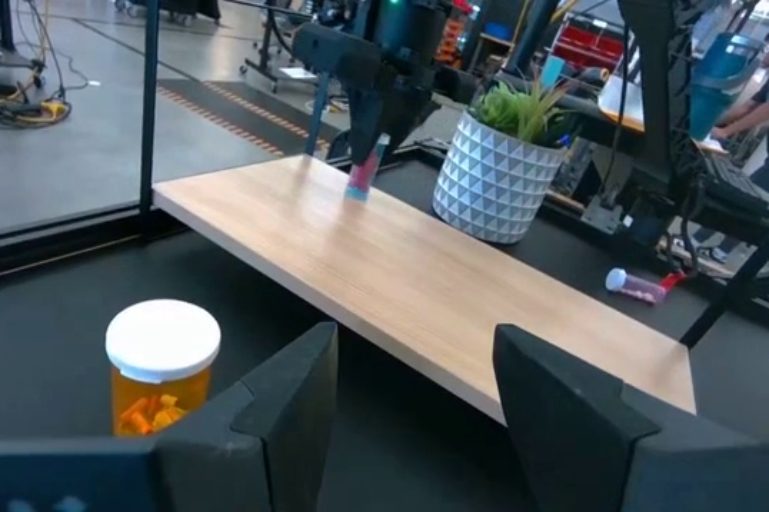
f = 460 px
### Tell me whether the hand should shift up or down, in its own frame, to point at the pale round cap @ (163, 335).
down

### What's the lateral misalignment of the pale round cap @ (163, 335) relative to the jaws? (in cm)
9.8 cm to the left

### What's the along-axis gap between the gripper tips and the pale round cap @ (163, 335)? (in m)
0.073 m

